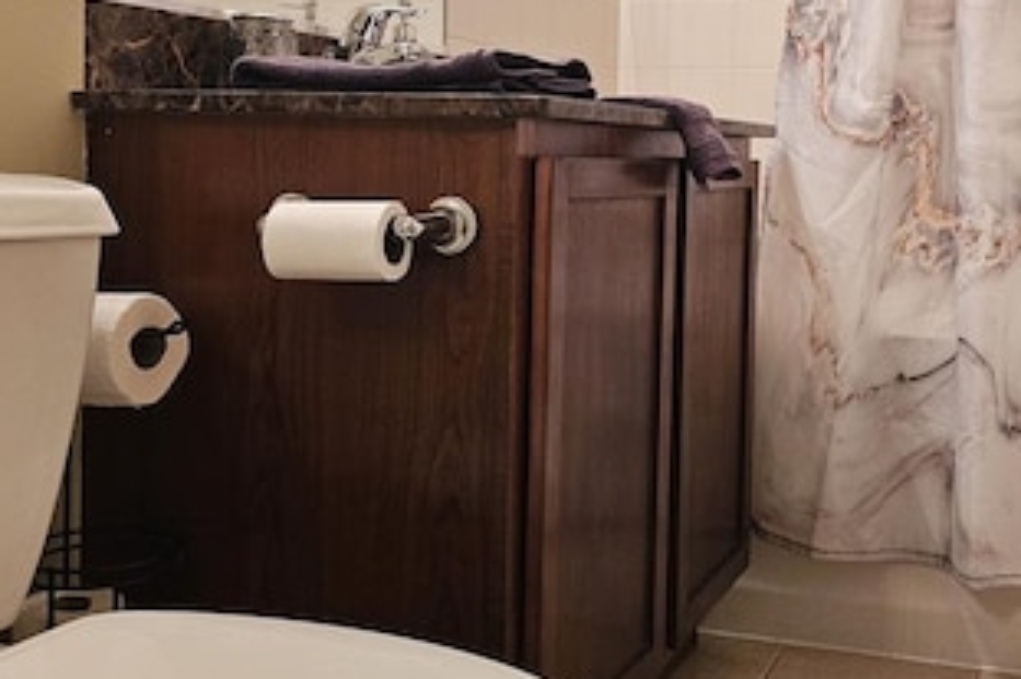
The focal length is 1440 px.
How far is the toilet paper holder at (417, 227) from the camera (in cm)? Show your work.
Edges: (274, 205), (475, 208)
Real size ≈ 19.0 cm
Apparent size = √((475 − 274)² + (208 − 205)²) = 201 px
Depth = focal length × real size ÷ apparent size = 1440 × 19.0 ÷ 201 = 136.1 cm
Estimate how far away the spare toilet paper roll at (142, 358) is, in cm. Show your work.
Edges: (136, 291), (136, 411)
Real size ≈ 11.2 cm
Apparent size = 411 − 291 = 120 px
Depth = focal length × real size ÷ apparent size = 1440 × 11.2 ÷ 120 = 134.4 cm
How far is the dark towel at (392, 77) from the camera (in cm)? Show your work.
Edges: (233, 65), (591, 74)
Real size ≈ 36.4 cm
Apparent size = √((591 − 233)² + (74 − 65)²) = 358 px
Depth = focal length × real size ÷ apparent size = 1440 × 36.4 ÷ 358 = 146.4 cm
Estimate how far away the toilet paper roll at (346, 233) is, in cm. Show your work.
Edges: (258, 236), (415, 246)
Real size ≈ 14.4 cm
Apparent size = √((415 − 258)² + (246 − 236)²) = 157 px
Depth = focal length × real size ÷ apparent size = 1440 × 14.4 ÷ 157 = 132.1 cm
